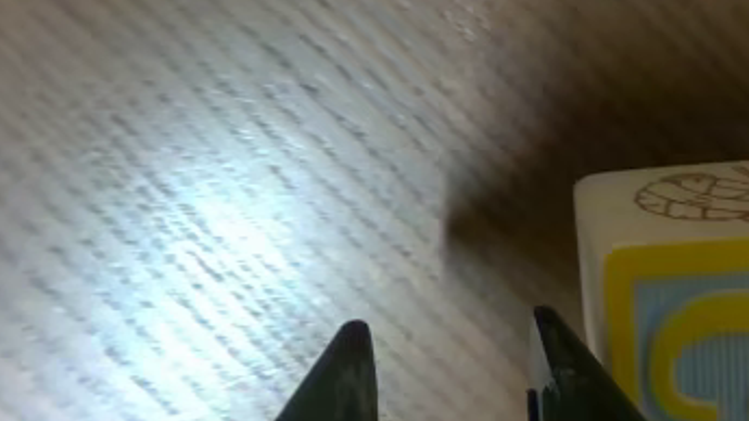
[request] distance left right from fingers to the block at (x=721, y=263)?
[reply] Right by 34 millimetres
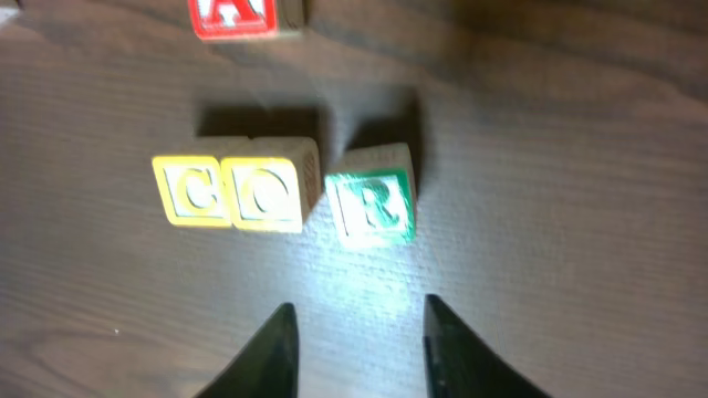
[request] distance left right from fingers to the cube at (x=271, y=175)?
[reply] Left by 30 millimetres
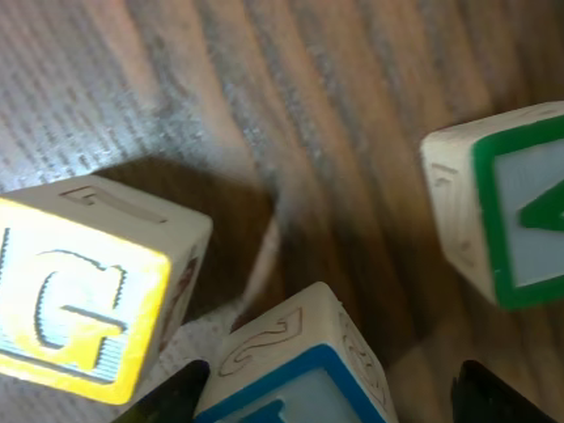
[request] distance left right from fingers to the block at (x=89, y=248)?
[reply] Left by 37 millimetres
